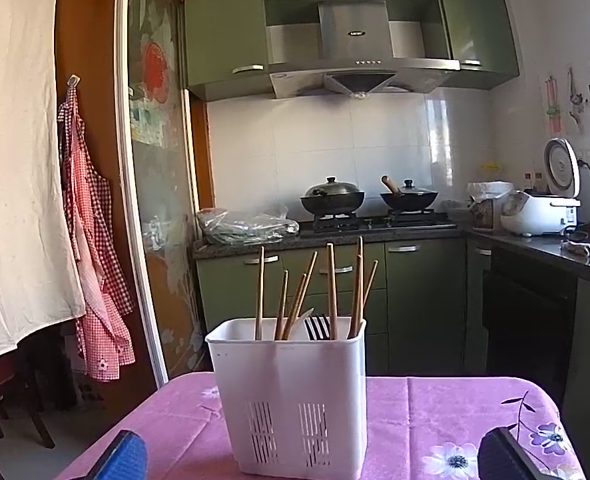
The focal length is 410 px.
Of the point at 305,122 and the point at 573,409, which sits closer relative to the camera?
the point at 573,409

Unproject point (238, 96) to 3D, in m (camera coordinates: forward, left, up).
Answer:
(2.334, 0.335, 0.866)

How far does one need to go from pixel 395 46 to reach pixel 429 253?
4.400 ft

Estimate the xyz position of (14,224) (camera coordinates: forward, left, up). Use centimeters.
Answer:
(108.4, 88.3, 9.6)

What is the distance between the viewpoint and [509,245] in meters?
1.361

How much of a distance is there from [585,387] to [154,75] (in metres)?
1.927

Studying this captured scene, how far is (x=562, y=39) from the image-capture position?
1.516 meters

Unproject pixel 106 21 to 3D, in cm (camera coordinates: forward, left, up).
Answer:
(124.9, 68.2, 84.4)

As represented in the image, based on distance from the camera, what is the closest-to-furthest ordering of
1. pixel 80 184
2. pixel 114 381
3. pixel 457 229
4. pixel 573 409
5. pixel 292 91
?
1. pixel 573 409
2. pixel 80 184
3. pixel 114 381
4. pixel 457 229
5. pixel 292 91

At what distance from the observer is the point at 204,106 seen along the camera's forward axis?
2312 millimetres

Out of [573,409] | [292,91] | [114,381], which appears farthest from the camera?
[292,91]

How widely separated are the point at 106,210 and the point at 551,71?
210.2 cm

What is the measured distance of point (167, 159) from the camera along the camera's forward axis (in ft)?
5.730

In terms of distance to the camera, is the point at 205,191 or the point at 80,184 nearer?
the point at 80,184

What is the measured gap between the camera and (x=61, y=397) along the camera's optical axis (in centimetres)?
198.3

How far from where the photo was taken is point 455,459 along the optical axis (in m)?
0.364

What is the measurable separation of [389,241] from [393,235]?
0.034m

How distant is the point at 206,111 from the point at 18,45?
1.353 metres

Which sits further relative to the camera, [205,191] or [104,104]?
[205,191]

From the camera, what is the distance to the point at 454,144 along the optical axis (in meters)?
2.336

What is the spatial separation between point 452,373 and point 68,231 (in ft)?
6.223

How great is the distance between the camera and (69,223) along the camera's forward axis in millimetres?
1241

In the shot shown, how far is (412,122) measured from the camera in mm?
2338
